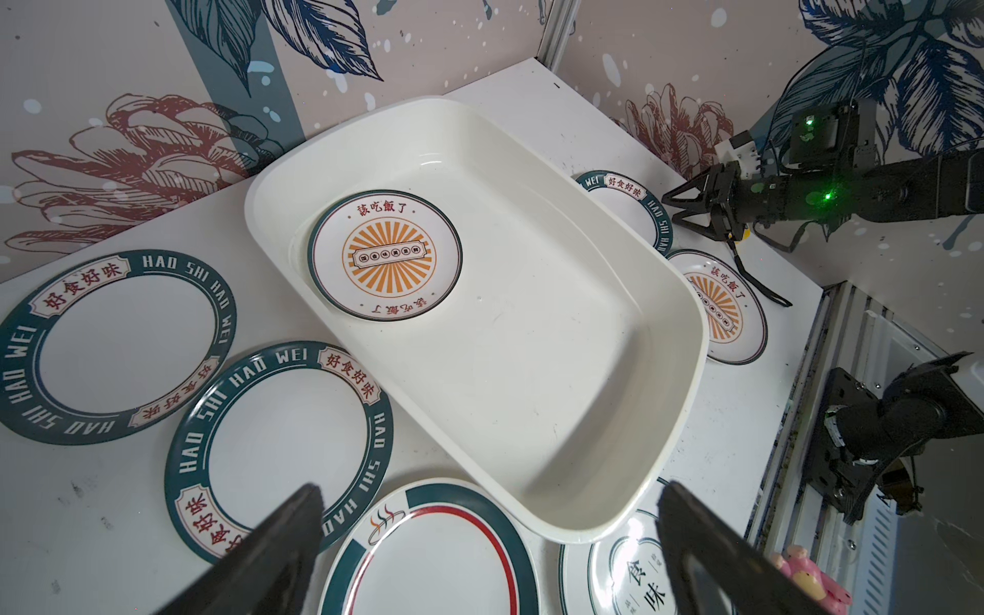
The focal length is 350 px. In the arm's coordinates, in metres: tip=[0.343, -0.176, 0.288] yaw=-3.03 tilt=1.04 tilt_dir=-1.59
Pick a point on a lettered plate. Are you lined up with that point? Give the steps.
Lettered plate: pixel (432, 556)
Going straight down, the gripper lands at: (429, 518)
Gap right in the image ≈ 0.005 m
Gap up in the image ≈ -0.027 m
Image right, in the arm's axes = (cos(yaw), sin(yaw)) = (cos(-3.03), sin(-3.03)) = (-0.994, -0.111)
Image up, in the arm's axes = (-sin(yaw), cos(yaw)) = (0.111, -0.994)
Move = gap right × image right + gap up × image up = 0.005 × (-0.994, -0.111) + (-0.027) × (0.111, -0.994) = (-0.008, 0.026) m
Target = tip + move = (0.343, -0.176) + (-0.008, 0.026) = (0.335, -0.150) m
Distance to move = √((-0.008)² + 0.026²) = 0.027 m
Lined up (within 0.02 m)? 0.027 ≥ 0.02, so no
